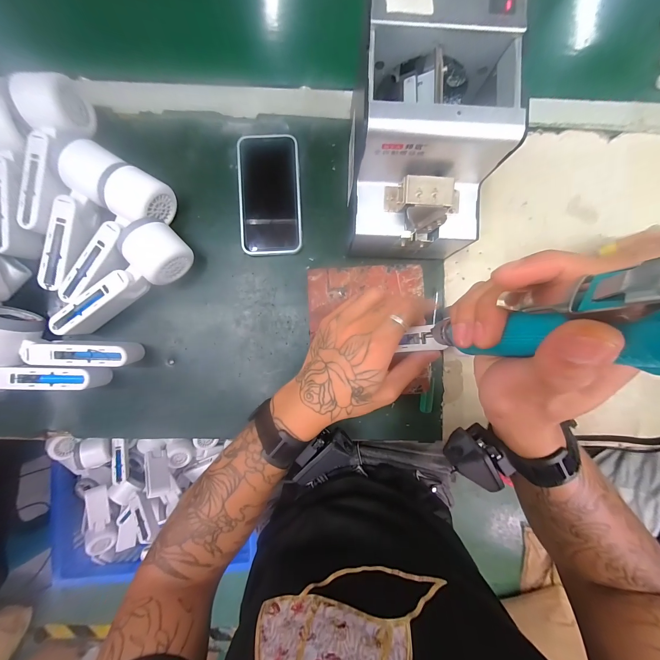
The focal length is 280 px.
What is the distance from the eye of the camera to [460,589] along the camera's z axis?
0.258m

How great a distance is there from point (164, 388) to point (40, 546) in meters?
0.781

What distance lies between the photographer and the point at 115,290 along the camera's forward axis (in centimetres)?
30.3

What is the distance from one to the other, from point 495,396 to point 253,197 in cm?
32.8

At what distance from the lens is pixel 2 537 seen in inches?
24.02

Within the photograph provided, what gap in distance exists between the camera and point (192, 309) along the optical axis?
34.7cm

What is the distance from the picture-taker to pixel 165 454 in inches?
24.51

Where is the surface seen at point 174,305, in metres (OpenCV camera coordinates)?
(-0.193, -0.031, 0.347)

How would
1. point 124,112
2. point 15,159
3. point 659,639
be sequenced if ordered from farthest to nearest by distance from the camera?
point 124,112 → point 15,159 → point 659,639

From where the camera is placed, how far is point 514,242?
355mm

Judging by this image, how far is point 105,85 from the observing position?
32.7cm

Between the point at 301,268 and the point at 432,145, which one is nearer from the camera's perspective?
the point at 432,145

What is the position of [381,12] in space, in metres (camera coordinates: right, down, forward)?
(0.039, -0.239, 0.211)

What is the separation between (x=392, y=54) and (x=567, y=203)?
0.951 ft

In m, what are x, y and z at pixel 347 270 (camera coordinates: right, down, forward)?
(0.019, -0.067, 0.313)

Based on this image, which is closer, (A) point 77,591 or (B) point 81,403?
(B) point 81,403

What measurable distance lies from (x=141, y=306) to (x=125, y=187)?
0.135 meters

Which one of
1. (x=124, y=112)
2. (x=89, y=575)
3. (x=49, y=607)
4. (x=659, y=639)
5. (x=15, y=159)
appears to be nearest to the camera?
(x=659, y=639)

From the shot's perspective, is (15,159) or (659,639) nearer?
(659,639)

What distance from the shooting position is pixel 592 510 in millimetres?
226

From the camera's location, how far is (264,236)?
34.3 cm

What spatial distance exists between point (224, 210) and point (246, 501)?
32.1cm

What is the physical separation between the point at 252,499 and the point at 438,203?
330mm
